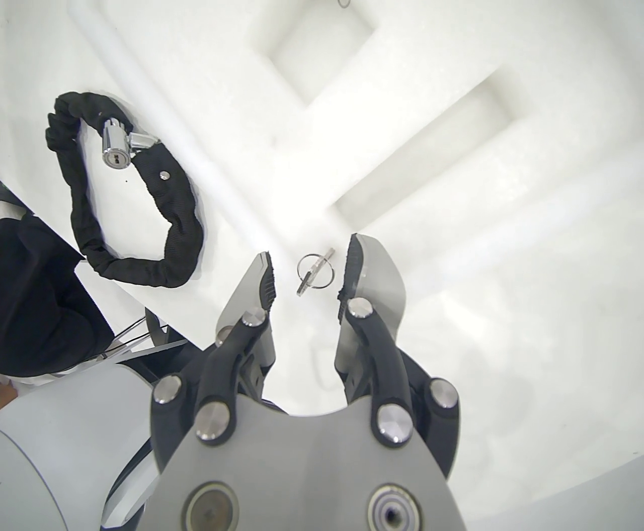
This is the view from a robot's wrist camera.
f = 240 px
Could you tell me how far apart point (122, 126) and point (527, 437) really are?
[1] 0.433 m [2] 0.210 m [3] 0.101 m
[1]
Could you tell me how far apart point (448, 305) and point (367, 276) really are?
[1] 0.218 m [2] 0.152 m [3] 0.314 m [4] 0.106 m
[4]
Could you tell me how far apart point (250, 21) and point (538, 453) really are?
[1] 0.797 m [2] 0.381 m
[2]
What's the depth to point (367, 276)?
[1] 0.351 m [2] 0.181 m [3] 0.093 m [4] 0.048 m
[3]
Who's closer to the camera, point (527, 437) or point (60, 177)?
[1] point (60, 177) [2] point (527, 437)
[2]
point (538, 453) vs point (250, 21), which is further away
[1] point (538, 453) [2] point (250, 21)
[1]
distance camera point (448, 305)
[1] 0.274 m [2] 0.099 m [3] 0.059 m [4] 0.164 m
[4]
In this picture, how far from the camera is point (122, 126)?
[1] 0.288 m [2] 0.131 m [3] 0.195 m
[3]
